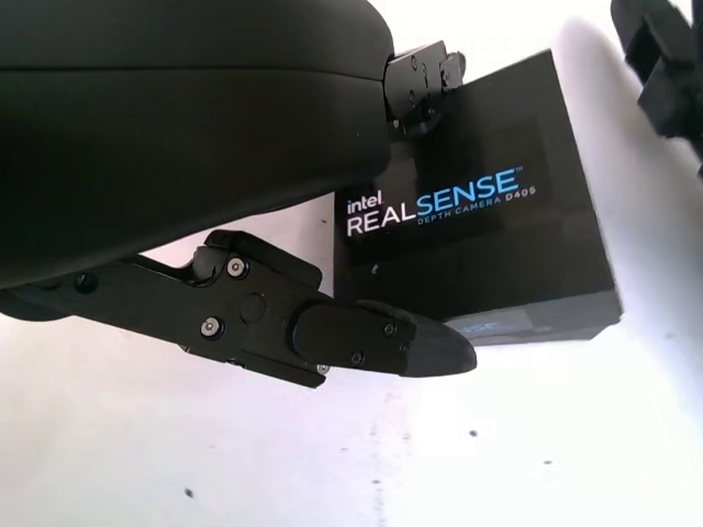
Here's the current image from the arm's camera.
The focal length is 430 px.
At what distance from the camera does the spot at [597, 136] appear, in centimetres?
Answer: 20.8cm
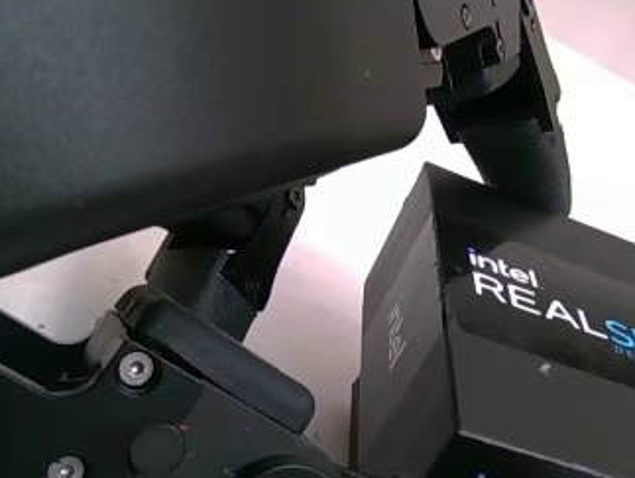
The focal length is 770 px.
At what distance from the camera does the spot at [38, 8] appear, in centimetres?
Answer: 5.5cm
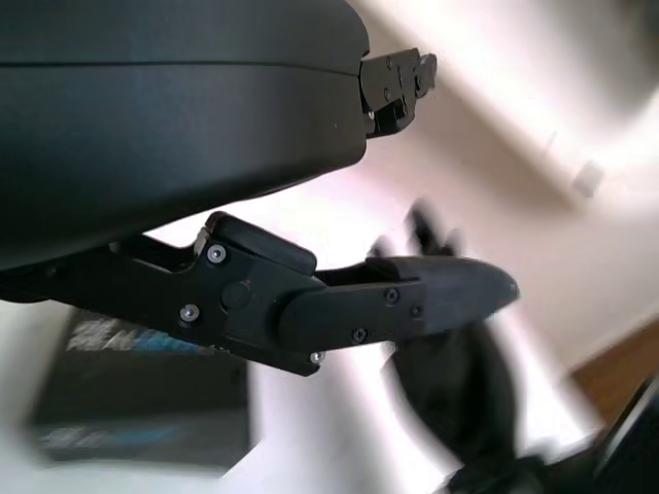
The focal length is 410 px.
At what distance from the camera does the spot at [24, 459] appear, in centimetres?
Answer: 18.3cm
